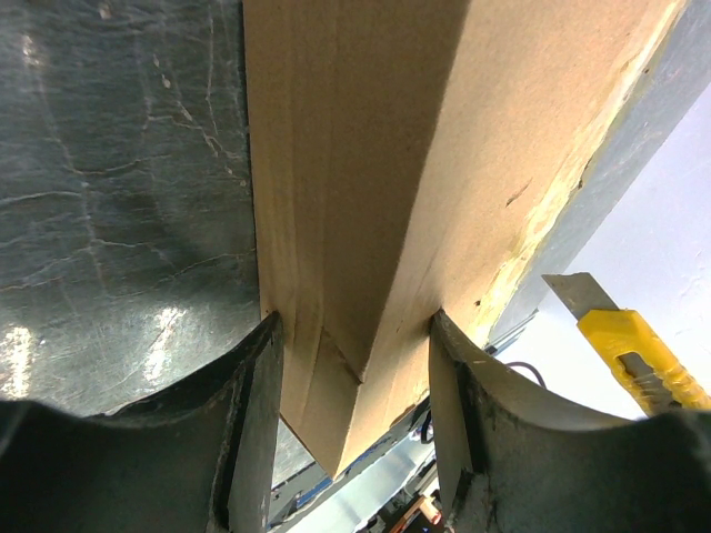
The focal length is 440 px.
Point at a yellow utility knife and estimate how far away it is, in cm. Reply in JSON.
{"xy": [646, 366], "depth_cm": 14.8}
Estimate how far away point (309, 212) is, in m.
0.094
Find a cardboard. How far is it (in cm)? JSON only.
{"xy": [426, 132], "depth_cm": 6.4}
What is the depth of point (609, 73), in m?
0.102
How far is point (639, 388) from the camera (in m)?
0.153
